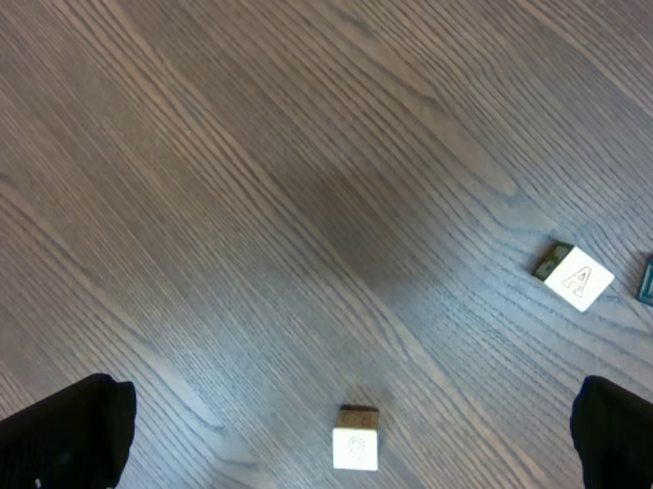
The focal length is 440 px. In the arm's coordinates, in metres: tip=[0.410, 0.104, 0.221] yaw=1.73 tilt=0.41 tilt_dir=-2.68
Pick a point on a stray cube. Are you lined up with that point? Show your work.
Stray cube: pixel (572, 273)
Spot straight below the gripper: (374, 272)
Offset right in the picture: about 0.123 m
Offset up in the picture: about 0.007 m
Picture right, in the arm's axes = (cos(yaw), sin(yaw)) = (cos(1.73), sin(1.73)) = (-0.159, 0.987)
Picture up, in the arm's axes = (-sin(yaw), cos(yaw)) = (-0.987, -0.159)
Move = offset right * picture right + offset up * picture up = 0.123 * (-0.159, 0.987) + 0.007 * (-0.987, -0.159) = (-0.026, 0.120) m
New position = tip + move = (0.410, 0.104) + (-0.026, 0.120) = (0.384, 0.224) m
Length of the move = sqrt((-0.026)^2 + 0.120^2) = 0.123 m
Lined up (within 0.02 m)? 0.123 >= 0.02, so no
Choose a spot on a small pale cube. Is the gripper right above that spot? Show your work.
Small pale cube: pixel (354, 433)
Spot straight below the gripper: (374, 272)
Offset right in the picture: about -0.011 m
Offset up in the picture: about -0.109 m
Picture right, in the arm's axes = (cos(yaw), sin(yaw)) = (cos(1.73), sin(1.73)) = (-0.159, 0.987)
Picture up, in the arm's axes = (-sin(yaw), cos(yaw)) = (-0.987, -0.159)
Move = offset right * picture right + offset up * picture up = -0.011 * (-0.159, 0.987) + (-0.109) * (-0.987, -0.159) = (0.109, 0.006) m
New position = tip + move = (0.410, 0.104) + (0.109, 0.006) = (0.519, 0.110) m
Length of the move = sqrt(0.109^2 + 0.006^2) = 0.109 m
Lined up (within 0.02 m)? 0.109 >= 0.02, so no
